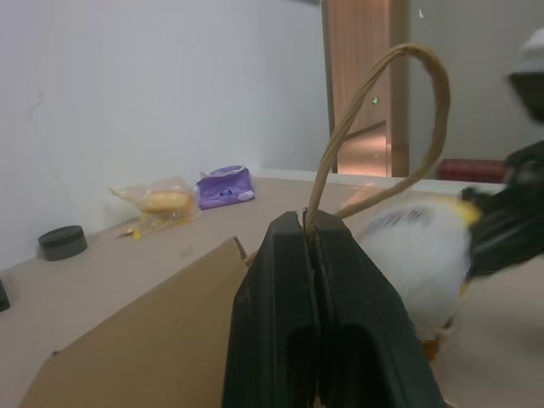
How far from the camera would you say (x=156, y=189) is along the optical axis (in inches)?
25.21

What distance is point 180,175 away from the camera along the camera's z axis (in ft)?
2.61

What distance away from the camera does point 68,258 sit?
21.97 inches

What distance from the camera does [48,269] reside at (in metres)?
0.53

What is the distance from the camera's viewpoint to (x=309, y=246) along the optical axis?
2.95 inches

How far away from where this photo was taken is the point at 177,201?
632mm

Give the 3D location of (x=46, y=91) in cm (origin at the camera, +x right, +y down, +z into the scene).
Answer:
(-39.5, -19.3, 57.8)

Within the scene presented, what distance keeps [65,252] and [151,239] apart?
0.14 meters

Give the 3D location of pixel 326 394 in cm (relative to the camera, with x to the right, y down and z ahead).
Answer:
(1.1, 3.8, 6.5)

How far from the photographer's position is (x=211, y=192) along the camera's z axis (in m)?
0.72

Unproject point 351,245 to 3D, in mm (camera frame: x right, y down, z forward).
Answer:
(17, 9, 72)

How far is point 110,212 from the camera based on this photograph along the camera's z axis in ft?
2.21

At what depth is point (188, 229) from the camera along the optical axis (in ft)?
2.01
